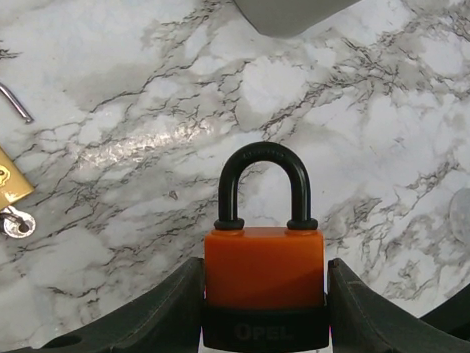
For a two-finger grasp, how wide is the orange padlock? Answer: 0.040 metres.
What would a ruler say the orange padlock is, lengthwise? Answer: 0.072 metres.
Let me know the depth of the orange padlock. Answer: 0.134 metres.
